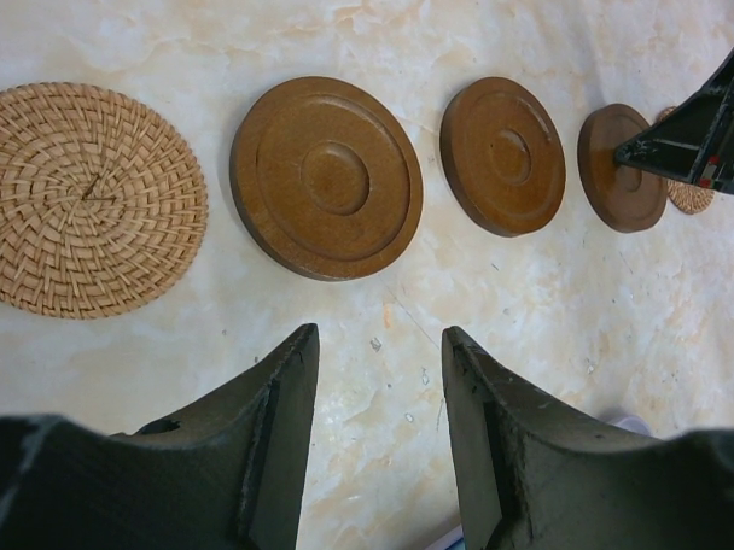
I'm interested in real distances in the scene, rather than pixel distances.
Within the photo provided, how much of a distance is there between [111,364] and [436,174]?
20.7 centimetres

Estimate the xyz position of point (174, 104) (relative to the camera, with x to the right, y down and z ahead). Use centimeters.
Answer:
(-9.0, -8.0, 22.3)

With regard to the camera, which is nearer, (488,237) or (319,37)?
(319,37)

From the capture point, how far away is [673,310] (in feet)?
1.36

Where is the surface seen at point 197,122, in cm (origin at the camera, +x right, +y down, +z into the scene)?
(-8.1, -7.3, 22.7)

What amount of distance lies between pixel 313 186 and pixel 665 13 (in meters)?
0.46

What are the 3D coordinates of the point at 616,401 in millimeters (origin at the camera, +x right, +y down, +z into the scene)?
(195, 99, 361)

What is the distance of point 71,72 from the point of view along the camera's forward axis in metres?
0.20

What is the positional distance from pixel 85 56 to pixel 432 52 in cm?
20.0

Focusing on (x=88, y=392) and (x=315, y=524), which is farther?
(x=315, y=524)

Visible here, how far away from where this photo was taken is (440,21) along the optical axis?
0.31 metres

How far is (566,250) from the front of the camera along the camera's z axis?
35.1 centimetres

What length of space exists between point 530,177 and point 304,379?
0.853ft

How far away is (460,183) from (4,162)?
227mm

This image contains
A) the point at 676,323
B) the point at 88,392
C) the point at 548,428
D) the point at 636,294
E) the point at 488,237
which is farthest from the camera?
the point at 676,323

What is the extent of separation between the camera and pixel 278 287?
0.779 feet

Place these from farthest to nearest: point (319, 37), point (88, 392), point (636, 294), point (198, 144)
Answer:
point (636, 294)
point (319, 37)
point (198, 144)
point (88, 392)

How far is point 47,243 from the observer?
0.19m

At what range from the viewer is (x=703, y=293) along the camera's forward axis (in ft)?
1.46

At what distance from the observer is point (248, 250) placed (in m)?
0.23

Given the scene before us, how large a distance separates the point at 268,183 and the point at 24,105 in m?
0.10

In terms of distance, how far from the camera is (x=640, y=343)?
38.5cm
